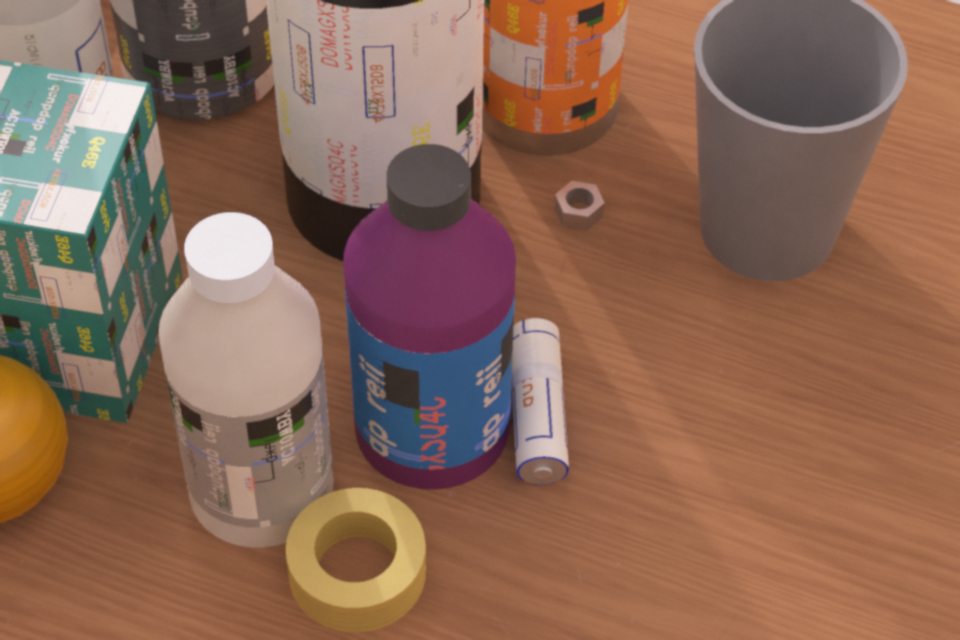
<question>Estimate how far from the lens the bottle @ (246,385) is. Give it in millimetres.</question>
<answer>716 mm.</answer>
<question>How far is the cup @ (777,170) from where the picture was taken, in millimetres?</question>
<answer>Approximately 816 mm.</answer>
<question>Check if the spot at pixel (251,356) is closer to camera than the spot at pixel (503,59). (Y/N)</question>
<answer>Y.</answer>
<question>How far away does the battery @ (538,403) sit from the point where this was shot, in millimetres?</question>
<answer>About 819 mm.</answer>
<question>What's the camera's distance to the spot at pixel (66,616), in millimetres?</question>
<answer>Approximately 780 mm.</answer>
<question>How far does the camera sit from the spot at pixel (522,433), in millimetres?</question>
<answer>Maybe 814 mm.</answer>
